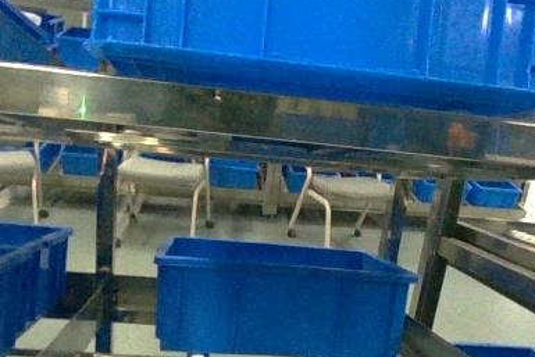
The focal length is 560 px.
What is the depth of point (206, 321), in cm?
99.4
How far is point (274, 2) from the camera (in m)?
0.443
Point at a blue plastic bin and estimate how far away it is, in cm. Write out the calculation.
Pixel: (259, 299)
Edge pixels: (158, 292), (403, 310)
Size in pixels = √((403 - 158)² + (310 - 292)²) = 246 px
Physical size ≈ 45.1 cm
Distance = focal length · physical size / size in pixels = 560 · 45.1 / 246 = 102.7 cm
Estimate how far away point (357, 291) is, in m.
1.021
